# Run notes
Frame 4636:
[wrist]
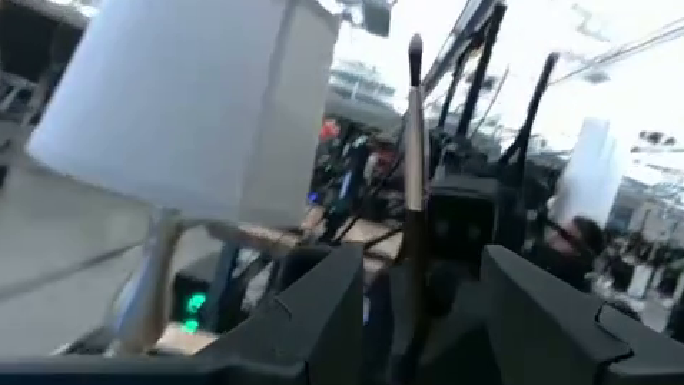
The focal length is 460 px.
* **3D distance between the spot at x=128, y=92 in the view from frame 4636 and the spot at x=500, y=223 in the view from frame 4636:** 0.297 meters
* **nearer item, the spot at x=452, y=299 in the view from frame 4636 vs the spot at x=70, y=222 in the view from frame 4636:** the spot at x=452, y=299 in the view from frame 4636
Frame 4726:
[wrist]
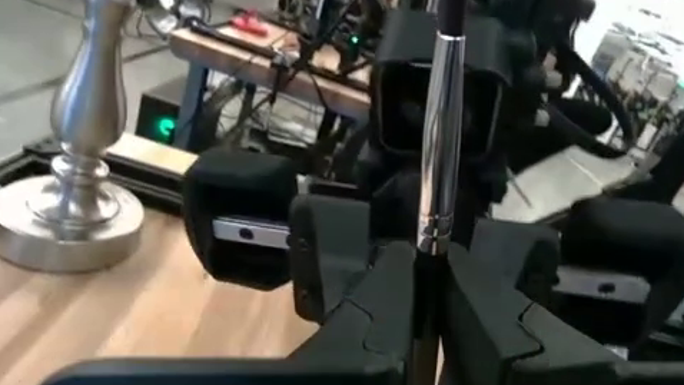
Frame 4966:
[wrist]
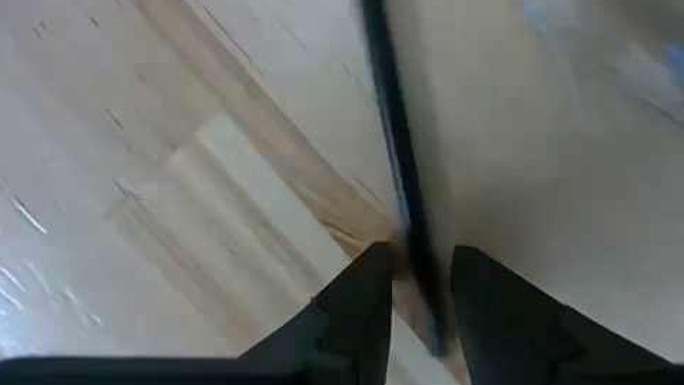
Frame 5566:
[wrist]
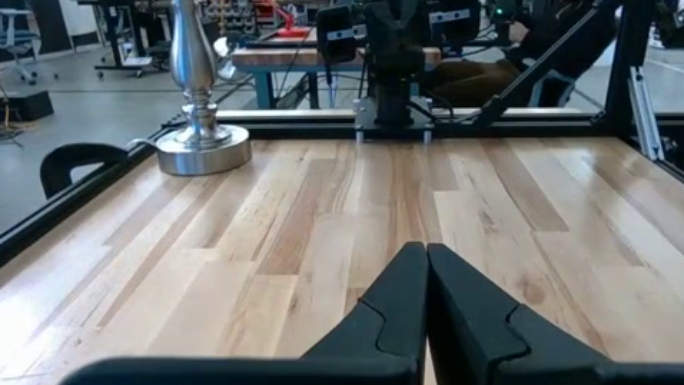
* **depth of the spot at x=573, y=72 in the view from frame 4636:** 4.519 meters
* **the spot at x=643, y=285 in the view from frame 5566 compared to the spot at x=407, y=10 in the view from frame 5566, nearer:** the spot at x=643, y=285 in the view from frame 5566
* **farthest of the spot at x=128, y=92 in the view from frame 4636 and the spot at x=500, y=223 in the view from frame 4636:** the spot at x=128, y=92 in the view from frame 4636
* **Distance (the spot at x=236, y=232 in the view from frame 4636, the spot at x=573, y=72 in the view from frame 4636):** 4.213 meters
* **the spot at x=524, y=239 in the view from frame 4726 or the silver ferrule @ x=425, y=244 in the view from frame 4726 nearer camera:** the silver ferrule @ x=425, y=244 in the view from frame 4726
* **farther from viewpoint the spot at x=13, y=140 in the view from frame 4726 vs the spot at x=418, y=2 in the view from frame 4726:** the spot at x=13, y=140 in the view from frame 4726
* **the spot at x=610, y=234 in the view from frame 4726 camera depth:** 0.154 meters
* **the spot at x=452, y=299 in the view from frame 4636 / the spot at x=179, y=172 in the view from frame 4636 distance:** 0.241 meters
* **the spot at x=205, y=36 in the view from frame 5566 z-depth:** 0.624 meters
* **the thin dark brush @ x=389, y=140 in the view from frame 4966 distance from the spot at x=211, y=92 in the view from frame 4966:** 0.042 meters
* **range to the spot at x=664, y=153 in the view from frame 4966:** 0.093 meters
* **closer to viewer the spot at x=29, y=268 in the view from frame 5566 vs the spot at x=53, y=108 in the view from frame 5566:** the spot at x=29, y=268 in the view from frame 5566
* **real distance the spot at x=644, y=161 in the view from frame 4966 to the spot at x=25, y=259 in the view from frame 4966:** 0.146 meters
